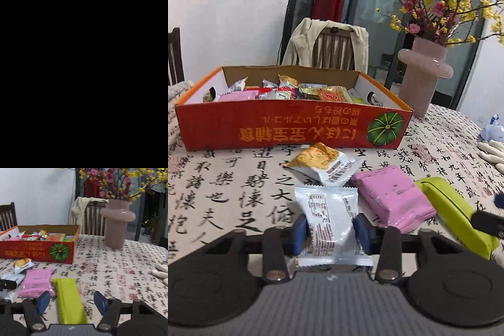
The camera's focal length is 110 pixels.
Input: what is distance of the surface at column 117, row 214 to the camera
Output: 39 centimeters
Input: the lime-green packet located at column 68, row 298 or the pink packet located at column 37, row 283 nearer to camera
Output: The lime-green packet
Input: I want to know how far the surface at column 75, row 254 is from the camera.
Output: 38 centimeters
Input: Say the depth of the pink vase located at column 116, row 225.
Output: 42 centimeters
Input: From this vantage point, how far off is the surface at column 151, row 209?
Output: 297 centimeters
